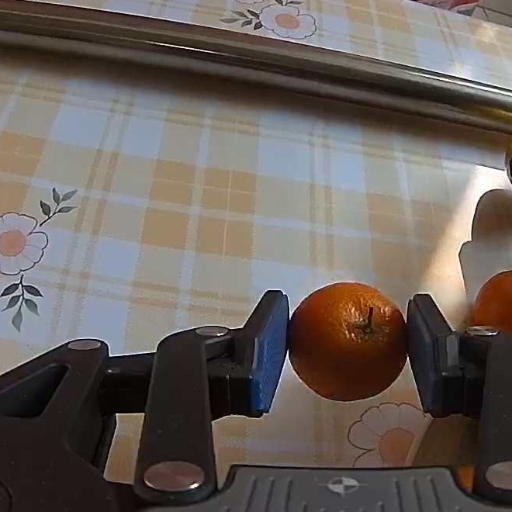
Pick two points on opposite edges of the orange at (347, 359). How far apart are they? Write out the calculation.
Actual size ≈ 3.0 cm
Edge pixels: (347, 281), (347, 402)
Size in the image = 402 - 281 = 121 px
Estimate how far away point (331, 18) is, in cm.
39.6
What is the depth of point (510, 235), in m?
0.304
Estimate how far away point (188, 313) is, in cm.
22.1
